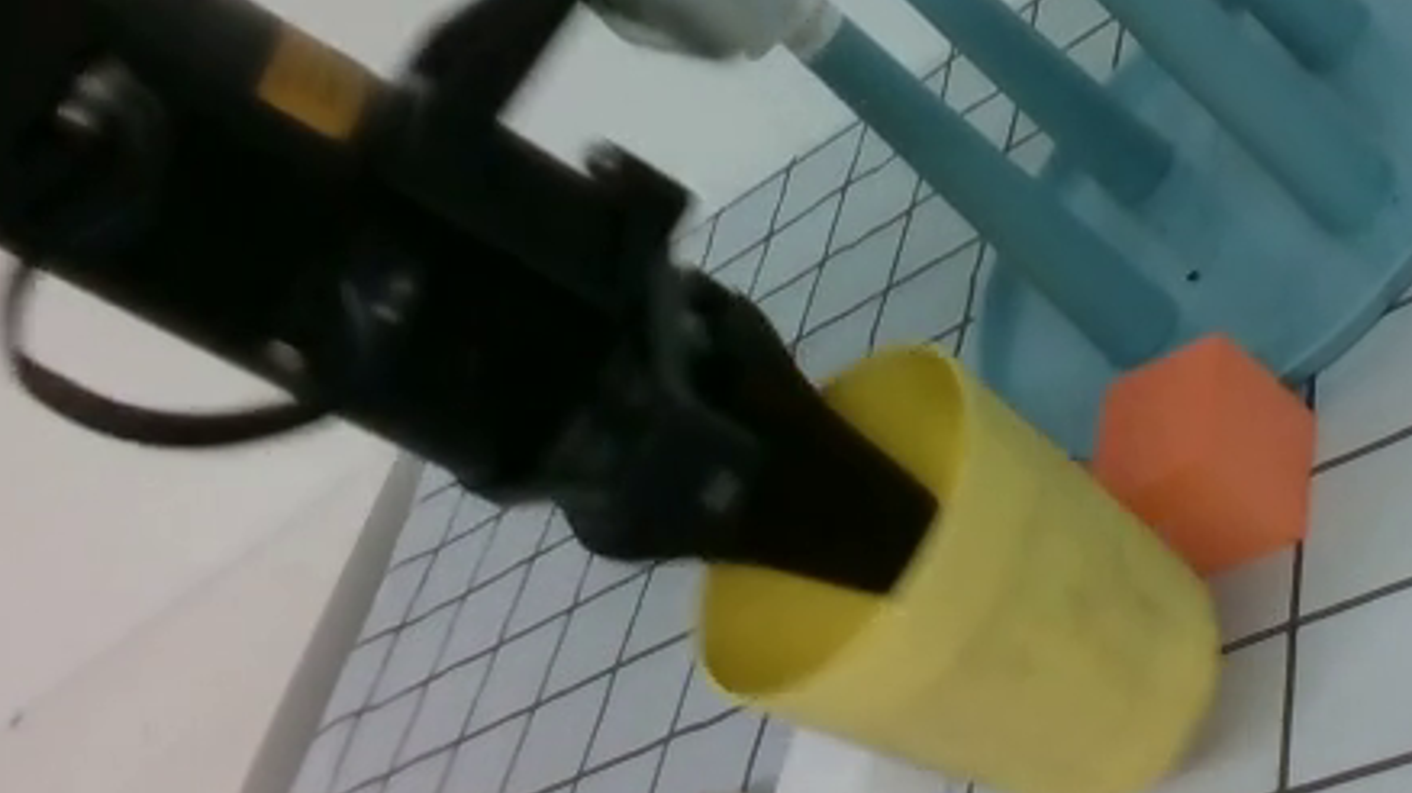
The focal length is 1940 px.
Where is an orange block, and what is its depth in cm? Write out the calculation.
Pixel: (1204, 452)
Edges: (1126, 375), (1301, 533)
Size in the image = √((1301 − 1126)² + (533 − 375)²) = 236 px
True size ≈ 4.7 cm
Distance = focal length × true size ÷ size in the image = 1940 × 4.7 ÷ 236 = 38.6 cm
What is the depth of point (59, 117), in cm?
25.6
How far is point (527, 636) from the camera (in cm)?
61.6
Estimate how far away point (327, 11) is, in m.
0.70
